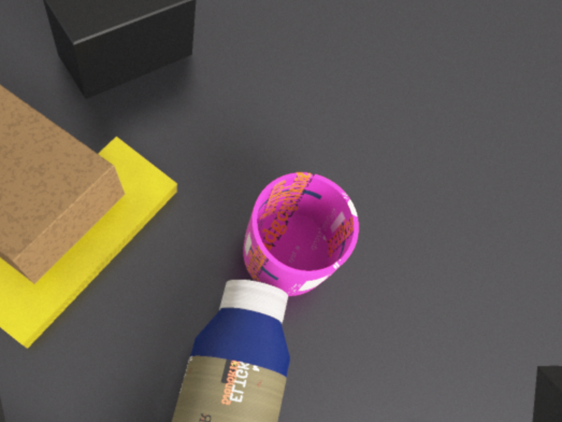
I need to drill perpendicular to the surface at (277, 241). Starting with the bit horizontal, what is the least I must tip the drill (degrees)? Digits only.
90
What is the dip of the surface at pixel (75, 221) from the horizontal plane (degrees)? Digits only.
81
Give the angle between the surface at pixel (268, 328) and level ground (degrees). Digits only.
37
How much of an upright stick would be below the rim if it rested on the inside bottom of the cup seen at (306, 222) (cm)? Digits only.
4.5
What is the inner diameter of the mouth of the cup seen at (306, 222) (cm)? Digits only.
4.6
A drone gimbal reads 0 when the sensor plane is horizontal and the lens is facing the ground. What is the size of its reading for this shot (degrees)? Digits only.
22
